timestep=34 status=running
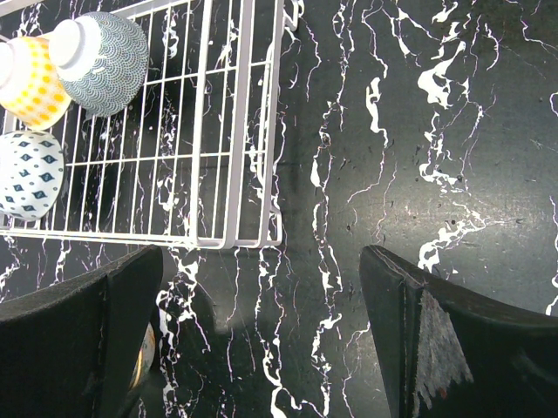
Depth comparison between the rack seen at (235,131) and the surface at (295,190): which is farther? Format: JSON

{"value": "surface at (295,190)"}

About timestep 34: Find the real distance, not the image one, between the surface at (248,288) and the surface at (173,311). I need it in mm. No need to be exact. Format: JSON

{"value_mm": 101}

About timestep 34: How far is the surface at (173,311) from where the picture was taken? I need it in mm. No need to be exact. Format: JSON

{"value_mm": 385}

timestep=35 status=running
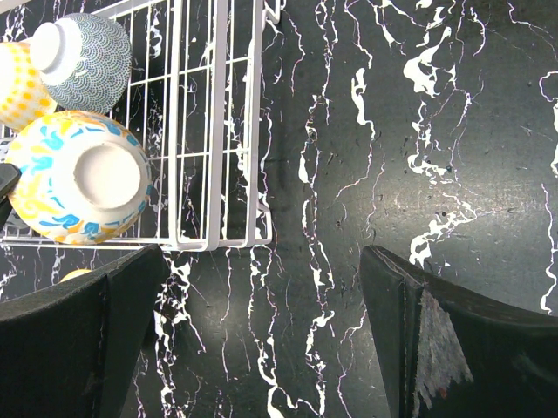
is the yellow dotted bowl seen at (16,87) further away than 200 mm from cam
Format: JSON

{"value": true}

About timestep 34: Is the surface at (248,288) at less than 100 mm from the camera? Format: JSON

{"value": false}

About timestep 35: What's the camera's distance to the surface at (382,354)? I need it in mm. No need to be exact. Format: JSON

{"value_mm": 122}

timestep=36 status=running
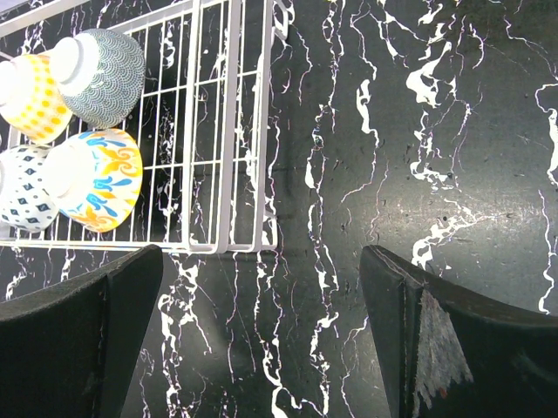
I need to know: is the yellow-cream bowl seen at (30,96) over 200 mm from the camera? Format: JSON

{"value": true}

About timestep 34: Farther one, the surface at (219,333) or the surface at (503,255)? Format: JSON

{"value": "surface at (219,333)"}

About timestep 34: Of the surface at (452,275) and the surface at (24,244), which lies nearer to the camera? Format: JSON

{"value": "surface at (452,275)"}

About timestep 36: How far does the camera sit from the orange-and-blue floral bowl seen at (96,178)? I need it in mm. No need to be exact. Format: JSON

{"value_mm": 341}

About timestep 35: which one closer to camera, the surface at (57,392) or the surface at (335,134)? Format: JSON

{"value": "surface at (57,392)"}

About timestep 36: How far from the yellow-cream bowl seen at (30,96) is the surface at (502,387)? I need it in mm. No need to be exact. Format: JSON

{"value_mm": 510}

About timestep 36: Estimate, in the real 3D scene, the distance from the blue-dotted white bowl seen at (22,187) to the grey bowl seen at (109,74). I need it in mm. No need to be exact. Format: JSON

{"value_mm": 171}

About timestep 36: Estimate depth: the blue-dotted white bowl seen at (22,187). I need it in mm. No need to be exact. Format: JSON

{"value_mm": 394}

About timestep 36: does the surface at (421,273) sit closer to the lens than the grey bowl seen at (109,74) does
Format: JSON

{"value": true}

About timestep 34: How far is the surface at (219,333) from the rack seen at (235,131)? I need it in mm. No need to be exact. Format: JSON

{"value_mm": 218}

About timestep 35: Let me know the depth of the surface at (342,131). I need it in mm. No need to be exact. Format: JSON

{"value_mm": 311}

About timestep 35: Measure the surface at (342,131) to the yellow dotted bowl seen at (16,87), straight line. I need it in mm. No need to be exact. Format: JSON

{"value_mm": 373}

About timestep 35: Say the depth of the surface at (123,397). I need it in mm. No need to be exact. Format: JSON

{"value_mm": 110}

